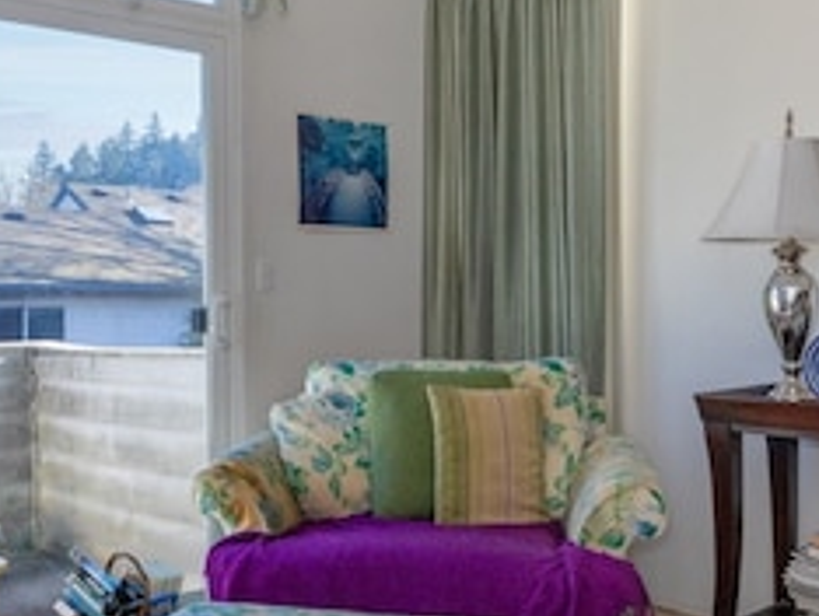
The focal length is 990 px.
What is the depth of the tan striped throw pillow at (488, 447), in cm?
254.1
